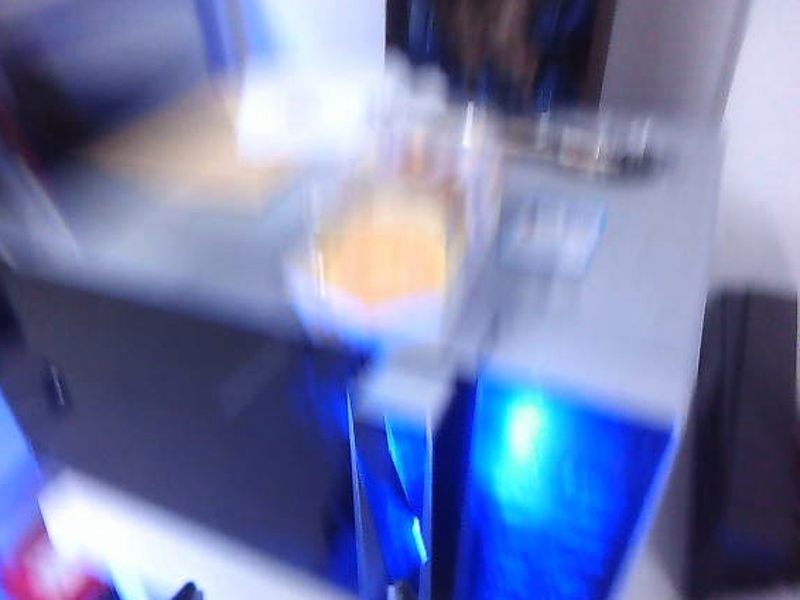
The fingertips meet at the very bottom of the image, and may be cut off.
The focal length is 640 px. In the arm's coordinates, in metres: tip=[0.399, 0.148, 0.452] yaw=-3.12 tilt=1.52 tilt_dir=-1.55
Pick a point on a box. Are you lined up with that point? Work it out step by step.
Box: at (383, 258)
Spot straight below the gripper: below the image
Gap right in the image ≈ 0.014 m
Gap up in the image ≈ 0.177 m
Image right, in the arm's axes = (cos(yaw), sin(yaw)) = (cos(-3.12), sin(-3.12)) = (-1.000, -0.022)
Image up, in the arm's axes = (-sin(yaw), cos(yaw)) = (0.022, -1.000)
Move = gap right · image right + gap up · image up = 0.014 · (-1.000, -0.022) + 0.177 · (0.022, -1.000) = (-0.010, -0.177) m
New position = tip + move = (0.399, 0.148) + (-0.010, -0.177) = (0.389, -0.029) m
Distance to move = √((-0.010)² + (-0.177)²) = 0.177 m
Lined up (within 0.02 m)? 0.177 ≥ 0.02, so no
